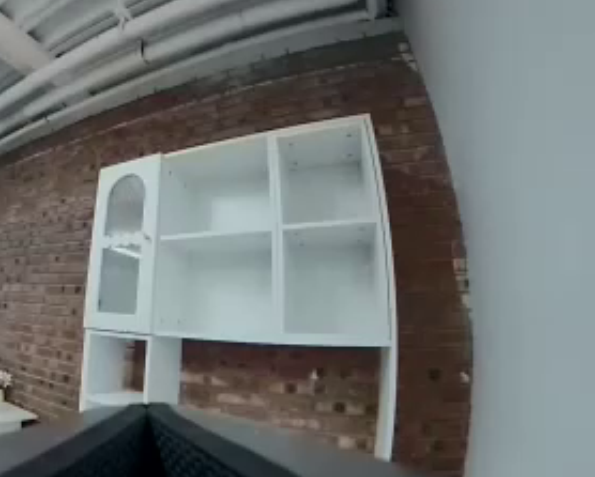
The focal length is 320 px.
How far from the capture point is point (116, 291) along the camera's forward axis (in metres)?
0.998

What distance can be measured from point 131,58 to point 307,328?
4.805 feet

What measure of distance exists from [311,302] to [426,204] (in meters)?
0.558

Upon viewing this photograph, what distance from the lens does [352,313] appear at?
3.674 ft

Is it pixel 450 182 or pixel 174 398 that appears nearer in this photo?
pixel 174 398

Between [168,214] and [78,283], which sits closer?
[168,214]

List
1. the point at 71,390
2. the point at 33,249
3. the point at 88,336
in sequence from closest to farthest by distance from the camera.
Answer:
the point at 88,336 → the point at 71,390 → the point at 33,249

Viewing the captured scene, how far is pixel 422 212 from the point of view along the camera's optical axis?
1.263 m

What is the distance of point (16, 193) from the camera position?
1.676 meters

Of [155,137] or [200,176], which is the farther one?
[155,137]

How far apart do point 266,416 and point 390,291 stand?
650 millimetres

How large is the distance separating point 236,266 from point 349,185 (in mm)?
508

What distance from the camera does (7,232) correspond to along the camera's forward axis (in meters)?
1.599

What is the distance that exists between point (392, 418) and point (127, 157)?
1641 mm

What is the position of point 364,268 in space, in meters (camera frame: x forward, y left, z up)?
(1.155, -0.226, -0.098)

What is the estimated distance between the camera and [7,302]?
143.9cm

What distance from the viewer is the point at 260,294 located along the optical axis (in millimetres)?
1177

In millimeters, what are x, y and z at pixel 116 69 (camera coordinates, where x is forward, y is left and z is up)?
(1377, 840, 900)

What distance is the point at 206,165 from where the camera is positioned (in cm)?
120.5

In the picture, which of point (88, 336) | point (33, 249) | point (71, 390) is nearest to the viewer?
point (88, 336)

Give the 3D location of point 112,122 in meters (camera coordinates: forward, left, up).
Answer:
(1.658, 1.041, 0.726)

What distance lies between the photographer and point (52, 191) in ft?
5.274

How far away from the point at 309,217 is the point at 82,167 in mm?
1379
